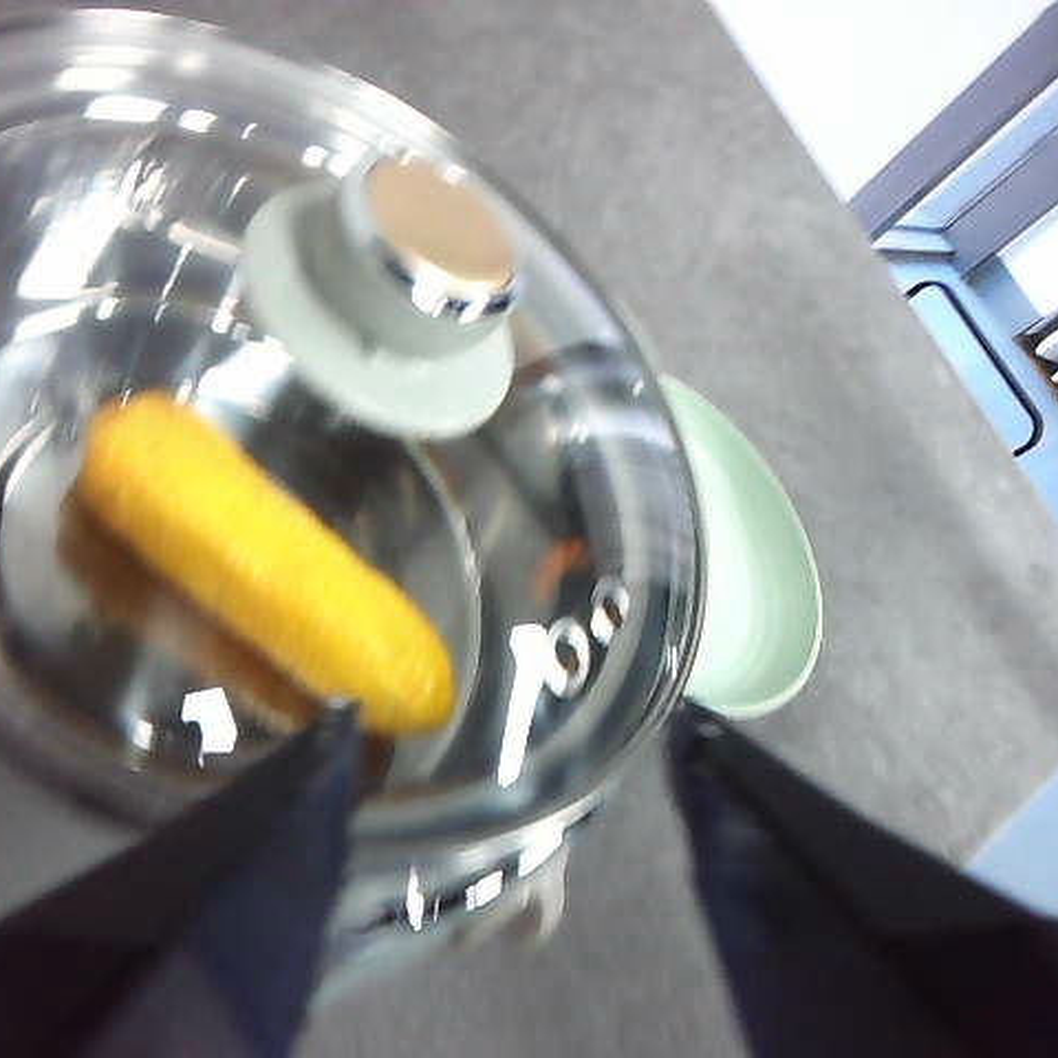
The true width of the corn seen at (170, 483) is 4.2 centimetres.
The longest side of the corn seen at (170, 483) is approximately 13.5 centimetres.
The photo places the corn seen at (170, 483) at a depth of 28.7 centimetres.
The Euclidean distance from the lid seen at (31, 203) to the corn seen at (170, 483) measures 8.3 centimetres.
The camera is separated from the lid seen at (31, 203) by 27.4 centimetres.
